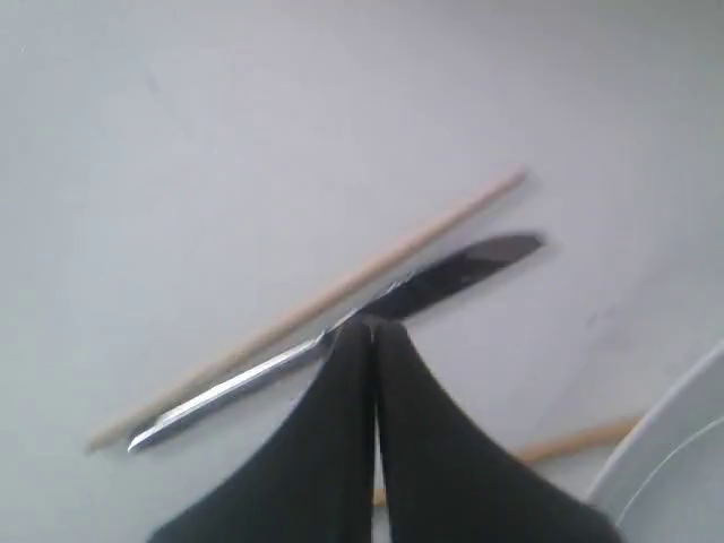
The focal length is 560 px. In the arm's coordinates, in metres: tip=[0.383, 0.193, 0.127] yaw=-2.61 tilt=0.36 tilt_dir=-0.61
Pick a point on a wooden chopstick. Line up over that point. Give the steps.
Wooden chopstick: at (317, 302)
Where the gripper would land: (404, 314)
Offset right in the picture ~ -0.039 m
Offset up in the picture ~ 0.004 m
Picture right, in the arm's axes = (cos(yaw), sin(yaw)) = (cos(-2.61), sin(-2.61)) = (-0.862, -0.507)
Picture up, in the arm's axes = (-sin(yaw), cos(yaw)) = (0.507, -0.862)
Move = offset right * picture right + offset up * picture up = -0.039 * (-0.862, -0.507) + 0.004 * (0.507, -0.862) = (0.036, 0.016) m
Goal = tip + move = (0.383, 0.193) + (0.036, 0.016) = (0.419, 0.209) m
Distance to move = sqrt(0.036**2 + 0.016**2) = 0.039 m
Lined up already (within 0.02 m)? 0.039 >= 0.02, so no
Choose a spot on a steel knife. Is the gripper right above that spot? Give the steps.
Steel knife: at (447, 281)
Where the gripper would land: (404, 314)
Offset right in the picture ~ 0.019 m
Offset up in the picture ~ 0.016 m
Picture right, in the arm's axes = (cos(yaw), sin(yaw)) = (cos(-2.61), sin(-2.61)) = (-0.862, -0.507)
Picture up, in the arm's axes = (-sin(yaw), cos(yaw)) = (0.507, -0.862)
Move = offset right * picture right + offset up * picture up = 0.019 * (-0.862, -0.507) + 0.016 * (0.507, -0.862) = (-0.008, -0.023) m
Goal = tip + move = (0.383, 0.193) + (-0.008, -0.023) = (0.375, 0.170) m
Distance to move = sqrt((-0.008)**2 + (-0.023)**2) = 0.024 m
Lined up (within 0.02 m)? 0.024 >= 0.02, so no
